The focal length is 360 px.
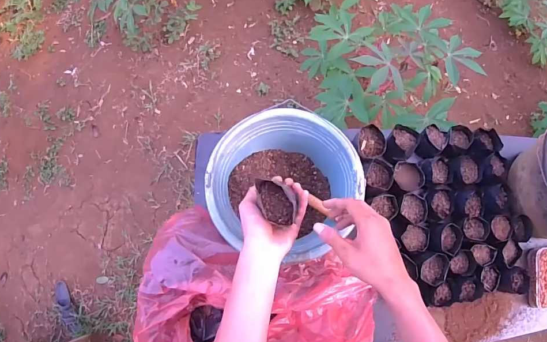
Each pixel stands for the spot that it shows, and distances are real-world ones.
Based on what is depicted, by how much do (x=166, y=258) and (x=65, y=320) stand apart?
1282mm

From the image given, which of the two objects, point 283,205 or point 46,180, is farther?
point 46,180

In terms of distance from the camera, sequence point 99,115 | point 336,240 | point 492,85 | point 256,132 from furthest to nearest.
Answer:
point 99,115 > point 492,85 > point 256,132 > point 336,240

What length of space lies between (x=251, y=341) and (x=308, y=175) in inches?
14.59

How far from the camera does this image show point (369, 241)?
1.360 ft

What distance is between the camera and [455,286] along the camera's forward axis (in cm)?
61.9

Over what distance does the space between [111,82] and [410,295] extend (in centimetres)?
177.7

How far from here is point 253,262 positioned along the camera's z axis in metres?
0.452

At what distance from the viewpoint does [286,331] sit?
2.017 feet

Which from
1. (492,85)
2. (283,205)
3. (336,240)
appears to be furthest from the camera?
(492,85)

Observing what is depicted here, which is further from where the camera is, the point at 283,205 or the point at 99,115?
the point at 99,115

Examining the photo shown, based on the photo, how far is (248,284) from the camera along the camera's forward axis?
0.442 m

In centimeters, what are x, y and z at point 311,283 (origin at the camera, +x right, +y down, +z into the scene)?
(6.3, 19.3, 58.6)

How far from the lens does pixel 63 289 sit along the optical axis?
142.0cm

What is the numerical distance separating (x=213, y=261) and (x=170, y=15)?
57.06 inches

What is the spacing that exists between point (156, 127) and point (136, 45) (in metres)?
0.428

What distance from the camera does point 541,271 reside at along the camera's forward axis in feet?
2.048

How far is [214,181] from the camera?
1.941 feet

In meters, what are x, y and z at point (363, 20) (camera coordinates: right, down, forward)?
(0.420, -0.762, 1.617)

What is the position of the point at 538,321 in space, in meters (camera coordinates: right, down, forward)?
(0.643, 0.355, 0.627)

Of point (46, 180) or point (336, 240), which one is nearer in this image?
point (336, 240)

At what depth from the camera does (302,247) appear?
1.895 ft

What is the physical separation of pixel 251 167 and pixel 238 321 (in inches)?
12.28
